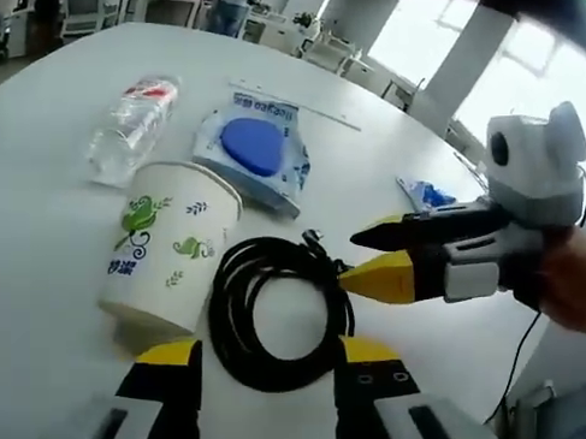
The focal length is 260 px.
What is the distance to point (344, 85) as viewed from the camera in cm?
84.8

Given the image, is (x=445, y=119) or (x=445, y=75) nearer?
(x=445, y=119)

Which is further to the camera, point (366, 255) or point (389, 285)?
point (366, 255)

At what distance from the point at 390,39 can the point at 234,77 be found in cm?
430.8

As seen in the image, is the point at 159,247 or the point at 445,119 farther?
the point at 445,119

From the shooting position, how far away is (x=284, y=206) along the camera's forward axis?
8.61 inches

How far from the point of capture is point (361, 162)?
1.296ft

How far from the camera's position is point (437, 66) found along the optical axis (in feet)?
7.855

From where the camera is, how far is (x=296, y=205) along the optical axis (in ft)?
0.726

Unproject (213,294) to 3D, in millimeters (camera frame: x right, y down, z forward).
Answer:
(-50, 47, 150)

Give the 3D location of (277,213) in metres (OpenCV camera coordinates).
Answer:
(-0.014, -0.006, 0.231)

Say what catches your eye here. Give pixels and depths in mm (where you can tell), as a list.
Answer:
- small blue wrapper [425,194]: 381 mm
- cable [277,310]
- blue packet [256,150]: 267 mm
- paper cup [169,247]: 103 mm
- plastic bottle [130,129]: 159 mm

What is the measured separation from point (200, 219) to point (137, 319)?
0.190ft

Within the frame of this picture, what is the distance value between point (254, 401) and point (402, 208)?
1.073 ft

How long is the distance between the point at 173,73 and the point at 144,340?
0.424m

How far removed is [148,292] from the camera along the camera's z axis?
0.089 m

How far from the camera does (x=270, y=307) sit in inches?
6.60

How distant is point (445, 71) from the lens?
7.493 ft
